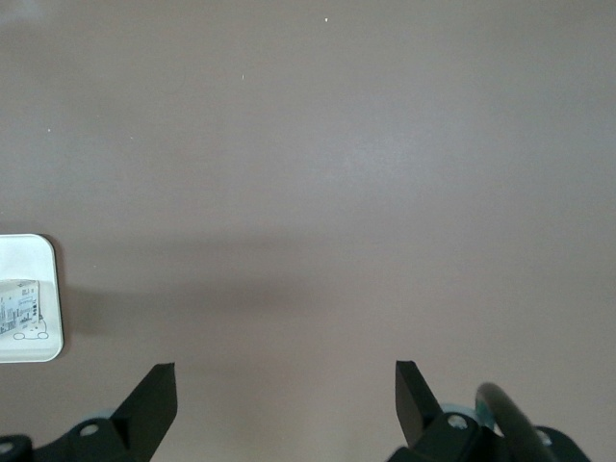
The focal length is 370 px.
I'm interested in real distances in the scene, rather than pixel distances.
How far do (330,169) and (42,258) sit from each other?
500 millimetres

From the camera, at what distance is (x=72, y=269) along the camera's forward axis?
24.58 inches

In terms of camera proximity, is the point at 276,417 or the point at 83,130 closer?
the point at 83,130

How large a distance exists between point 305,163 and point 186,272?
270 mm

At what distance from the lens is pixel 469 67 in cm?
57.9

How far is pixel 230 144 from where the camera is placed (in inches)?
23.55

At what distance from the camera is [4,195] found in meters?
0.611

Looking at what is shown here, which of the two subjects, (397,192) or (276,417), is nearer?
(397,192)

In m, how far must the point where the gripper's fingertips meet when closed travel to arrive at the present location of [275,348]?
0.495

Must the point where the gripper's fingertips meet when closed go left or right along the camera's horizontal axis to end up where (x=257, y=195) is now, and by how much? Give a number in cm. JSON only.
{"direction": "left", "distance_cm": 7.5}

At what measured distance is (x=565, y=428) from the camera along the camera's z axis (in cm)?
64.7

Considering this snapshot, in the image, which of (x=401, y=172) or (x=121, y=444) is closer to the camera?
(x=121, y=444)

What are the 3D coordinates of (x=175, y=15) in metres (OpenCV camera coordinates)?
(-0.210, -0.338, 0.576)

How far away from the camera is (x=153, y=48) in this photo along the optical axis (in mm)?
582

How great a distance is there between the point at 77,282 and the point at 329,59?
1.827 ft

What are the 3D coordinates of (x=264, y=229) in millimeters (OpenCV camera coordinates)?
(-76, -5, 613)

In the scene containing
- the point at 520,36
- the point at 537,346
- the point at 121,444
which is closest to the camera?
the point at 121,444

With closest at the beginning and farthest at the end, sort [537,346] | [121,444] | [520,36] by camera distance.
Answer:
1. [121,444]
2. [520,36]
3. [537,346]

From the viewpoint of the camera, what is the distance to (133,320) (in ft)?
2.078

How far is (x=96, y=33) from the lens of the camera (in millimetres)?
580

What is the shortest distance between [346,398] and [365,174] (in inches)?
15.19

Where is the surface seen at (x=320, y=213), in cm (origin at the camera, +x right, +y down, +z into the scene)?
(1.7, -3.2, 60.9)

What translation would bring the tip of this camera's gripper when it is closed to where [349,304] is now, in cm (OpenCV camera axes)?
(7.7, 6.1, 46.2)

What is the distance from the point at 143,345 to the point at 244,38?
533 millimetres

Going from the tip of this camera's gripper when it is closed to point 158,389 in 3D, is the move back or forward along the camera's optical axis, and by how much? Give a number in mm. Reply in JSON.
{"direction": "back", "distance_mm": 32}

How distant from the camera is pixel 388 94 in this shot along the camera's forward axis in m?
0.586

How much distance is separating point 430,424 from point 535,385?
67.1 centimetres
